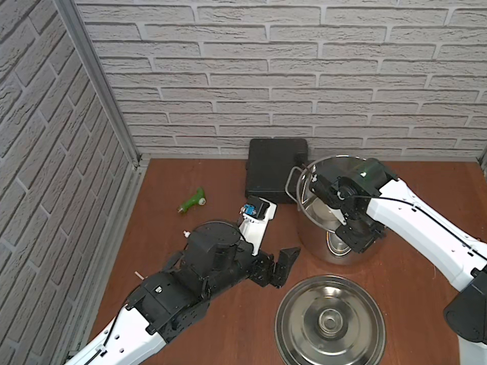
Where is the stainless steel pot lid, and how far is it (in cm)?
(331, 329), 85.8 cm
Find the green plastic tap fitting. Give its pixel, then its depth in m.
(198, 198), 1.093 m
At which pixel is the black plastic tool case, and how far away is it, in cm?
(270, 160), 116.0 cm
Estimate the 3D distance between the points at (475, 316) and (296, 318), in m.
0.475
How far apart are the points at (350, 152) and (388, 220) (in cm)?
70.8
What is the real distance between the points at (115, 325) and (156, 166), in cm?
82.6
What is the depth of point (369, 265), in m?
0.986
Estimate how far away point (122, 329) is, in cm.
46.5
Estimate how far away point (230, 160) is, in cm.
121.2
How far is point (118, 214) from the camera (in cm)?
114.3
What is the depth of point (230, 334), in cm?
86.8
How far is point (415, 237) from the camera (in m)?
0.545
